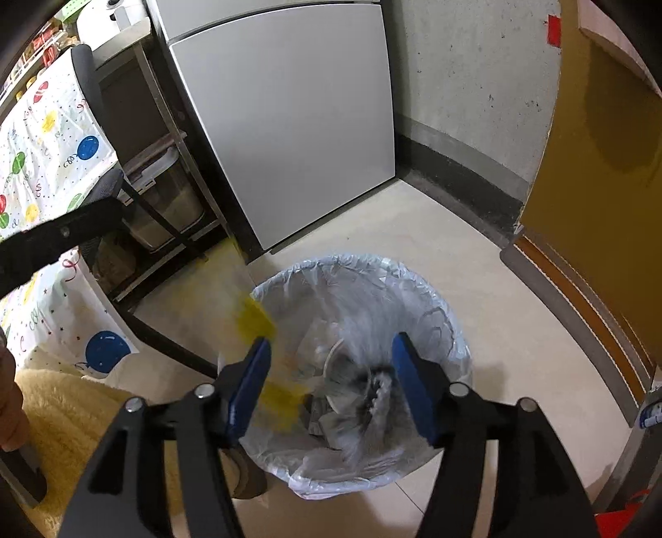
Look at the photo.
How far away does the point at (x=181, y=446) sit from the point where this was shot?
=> 0.049 metres
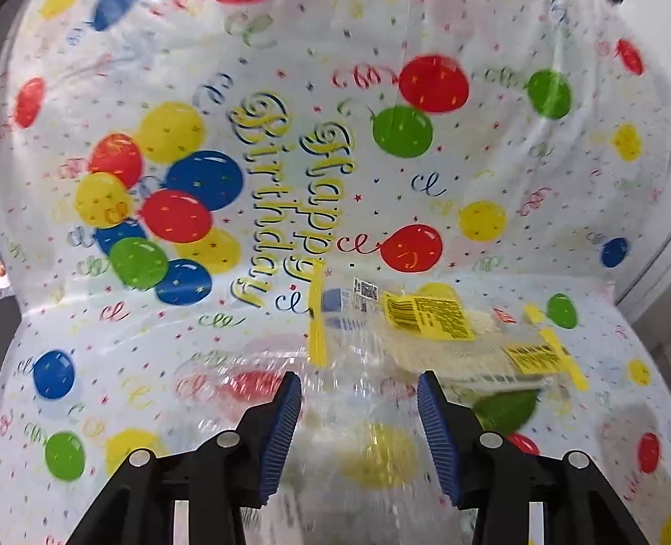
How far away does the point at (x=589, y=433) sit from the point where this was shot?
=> 0.163 metres
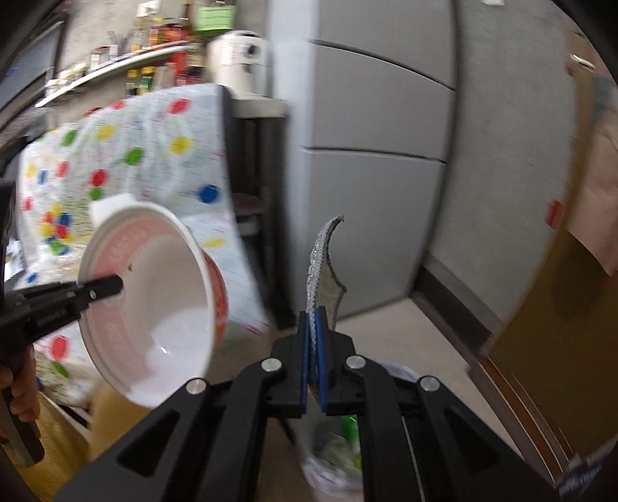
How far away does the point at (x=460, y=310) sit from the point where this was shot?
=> 0.805 metres
